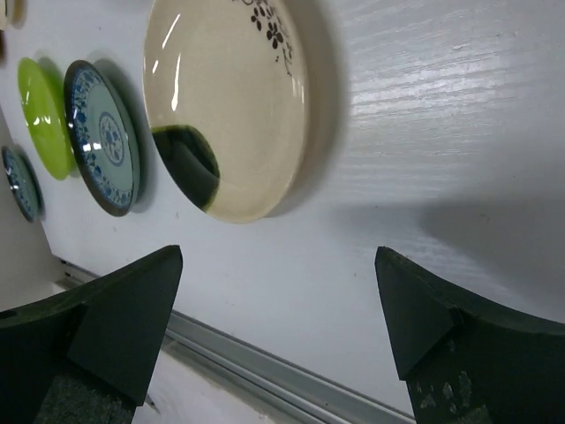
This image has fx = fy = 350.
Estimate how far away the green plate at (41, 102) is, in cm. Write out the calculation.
Actual size ≈ 15.0 cm
Edge pixels: (34, 61), (57, 179)
Size in the image = √((57 - 34)² + (179 - 61)²) = 120 px
Depth = focal length · actual size / size in the image = 350 · 15.0 / 120 = 43.8 cm
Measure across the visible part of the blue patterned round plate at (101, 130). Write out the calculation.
Actual size ≈ 14.7 cm
Edge pixels: (81, 61), (124, 214)
Size in the image = √((124 - 81)² + (214 - 61)²) = 159 px
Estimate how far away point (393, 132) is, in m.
0.154
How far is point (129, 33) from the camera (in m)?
0.278
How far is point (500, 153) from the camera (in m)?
0.128
